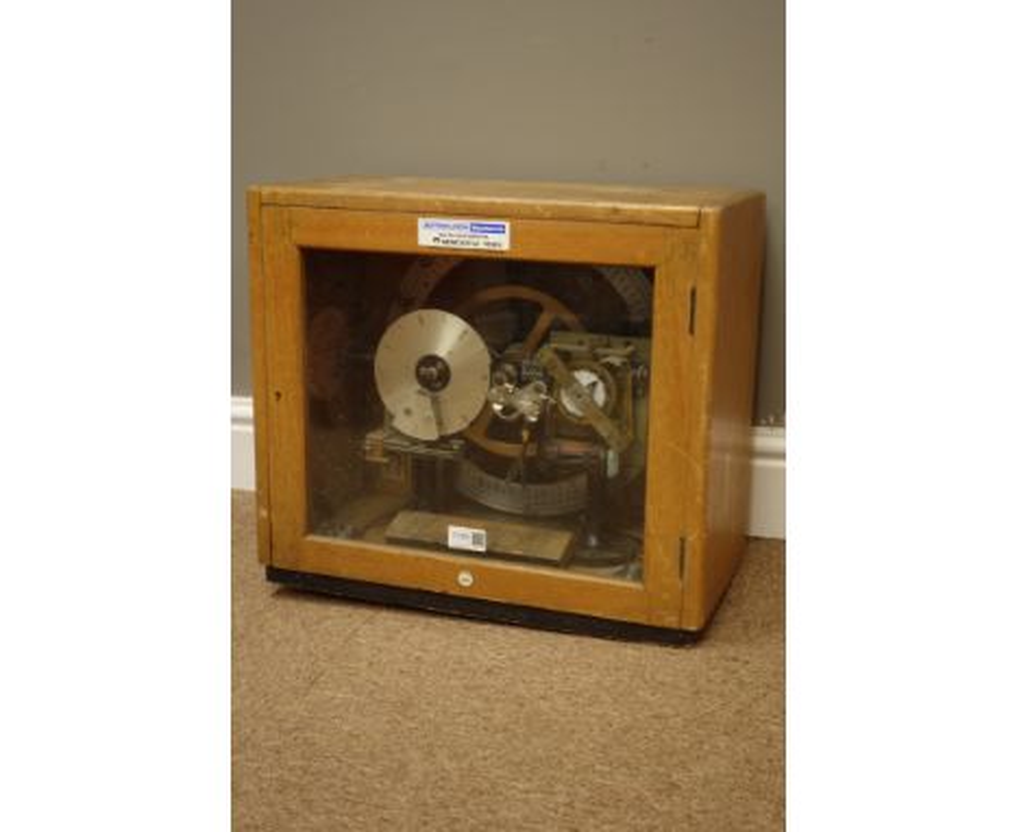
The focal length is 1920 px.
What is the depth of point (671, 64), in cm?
217.2
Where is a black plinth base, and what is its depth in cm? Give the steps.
Position in the image: (475, 606)
Edges: (266, 576), (693, 641)
Span in pixels = sqrt((693 - 266)**2 + (641 - 576)**2) = 432 px
Real span ~ 45.9 cm
Depth = focal length * real span / span in pixels = 1920 * 45.9 / 432 = 204.0 cm
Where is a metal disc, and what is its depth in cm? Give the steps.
Position in the image: (432, 373)
Edges: (427, 310), (436, 438)
Span in pixels = sqrt((436 - 427)**2 + (438 - 310)**2) = 128 px
Real span ~ 13.7 cm
Depth = focal length * real span / span in pixels = 1920 * 13.7 / 128 = 205.5 cm
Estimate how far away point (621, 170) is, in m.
2.217
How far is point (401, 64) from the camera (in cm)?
226.7
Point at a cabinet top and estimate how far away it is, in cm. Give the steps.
Position in the image: (508, 199)
Edges: (251, 190), (760, 194)
Span in pixels = sqrt((760 - 251)**2 + (194 - 190)**2) = 509 px
Real span ~ 51.9 cm
Depth = focal length * real span / span in pixels = 1920 * 51.9 / 509 = 195.8 cm
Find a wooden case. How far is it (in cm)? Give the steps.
Position in the image: (680, 388)
Edges: (253, 340), (750, 423)
Span in pixels = sqrt((750 - 253)**2 + (423 - 340)**2) = 504 px
Real span ~ 52.0 cm
Depth = focal length * real span / span in pixels = 1920 * 52.0 / 504 = 198.1 cm
